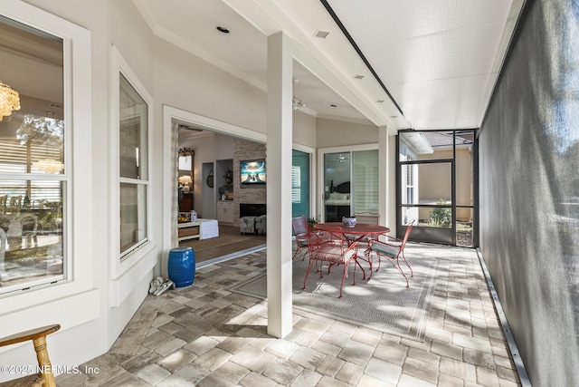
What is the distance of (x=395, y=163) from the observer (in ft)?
23.0

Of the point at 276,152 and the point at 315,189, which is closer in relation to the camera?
the point at 276,152

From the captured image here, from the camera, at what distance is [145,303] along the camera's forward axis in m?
3.15

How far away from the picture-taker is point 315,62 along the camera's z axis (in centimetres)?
303

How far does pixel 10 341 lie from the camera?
4.18 feet

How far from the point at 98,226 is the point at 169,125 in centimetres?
193

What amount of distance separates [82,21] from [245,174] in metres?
7.38

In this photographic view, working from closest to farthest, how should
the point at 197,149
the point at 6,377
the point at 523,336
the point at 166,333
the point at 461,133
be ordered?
1. the point at 6,377
2. the point at 523,336
3. the point at 166,333
4. the point at 461,133
5. the point at 197,149

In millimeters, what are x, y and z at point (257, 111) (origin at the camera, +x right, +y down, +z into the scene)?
(-624, -1600, 5344)

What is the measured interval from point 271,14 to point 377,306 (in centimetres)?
306

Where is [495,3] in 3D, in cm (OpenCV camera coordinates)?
(152, -140, 203)

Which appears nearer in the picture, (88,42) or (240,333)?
(88,42)

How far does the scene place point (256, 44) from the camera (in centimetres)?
364

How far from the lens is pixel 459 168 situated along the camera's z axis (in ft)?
21.1

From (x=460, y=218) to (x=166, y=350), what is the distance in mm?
6562

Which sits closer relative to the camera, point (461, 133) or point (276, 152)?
point (276, 152)

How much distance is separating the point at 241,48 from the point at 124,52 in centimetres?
166

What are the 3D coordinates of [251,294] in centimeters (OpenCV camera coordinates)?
(-47, 125, 342)

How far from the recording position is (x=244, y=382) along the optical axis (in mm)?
1862

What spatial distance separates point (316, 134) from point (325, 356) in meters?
6.18

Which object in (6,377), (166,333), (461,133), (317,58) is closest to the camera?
(6,377)

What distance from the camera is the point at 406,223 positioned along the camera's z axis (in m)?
7.04

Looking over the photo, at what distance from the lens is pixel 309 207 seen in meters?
7.43
